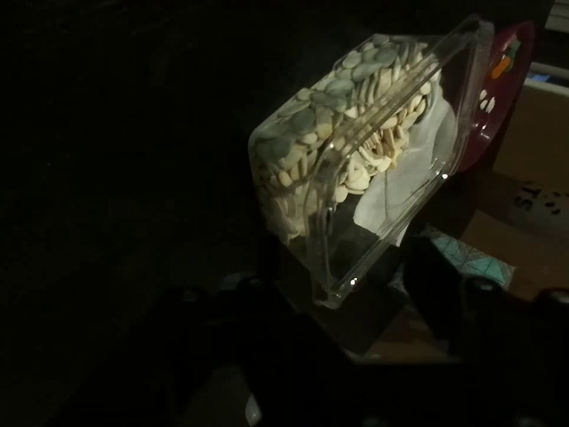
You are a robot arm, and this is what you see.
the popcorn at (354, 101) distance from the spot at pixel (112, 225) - 150 mm
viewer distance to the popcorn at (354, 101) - 254 mm
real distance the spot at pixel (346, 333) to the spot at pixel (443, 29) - 379 mm
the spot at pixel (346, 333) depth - 581 mm
